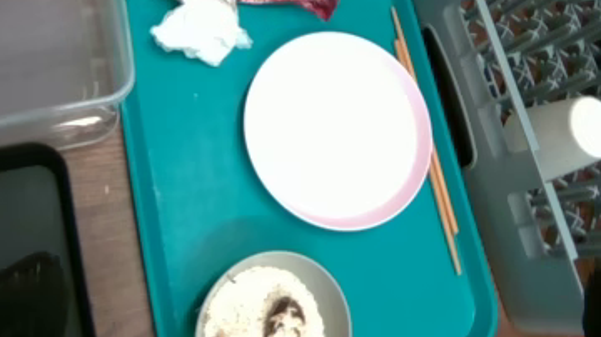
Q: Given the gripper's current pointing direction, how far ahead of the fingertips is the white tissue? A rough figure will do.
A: roughly 374 mm
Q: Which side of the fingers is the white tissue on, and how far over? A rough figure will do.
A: left: 112 mm
